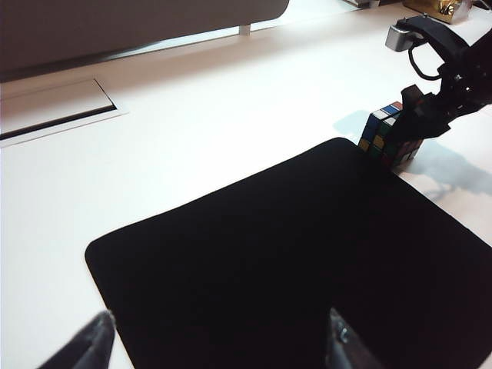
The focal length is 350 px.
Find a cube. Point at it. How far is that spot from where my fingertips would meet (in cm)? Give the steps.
Where the fingertips would meet: at (218, 325), depth ≈ 9.5 cm
Cube: at (392, 154), depth ≈ 44.8 cm
Ahead = object depth - fingertip depth = 44.8 - 9.5 = 35.3 cm
Right of the fingertips ≈ 18.8 cm
Down from the fingertips ≈ -7.8 cm
Total distance = sqrt(ahead^2 + right^2 + down^2) = sqrt(35.3^2 + 18.8^2 + (-7.8)^2) = 40.7 cm
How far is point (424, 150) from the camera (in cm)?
50.0
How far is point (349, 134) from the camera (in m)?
0.511
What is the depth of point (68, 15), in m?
0.500
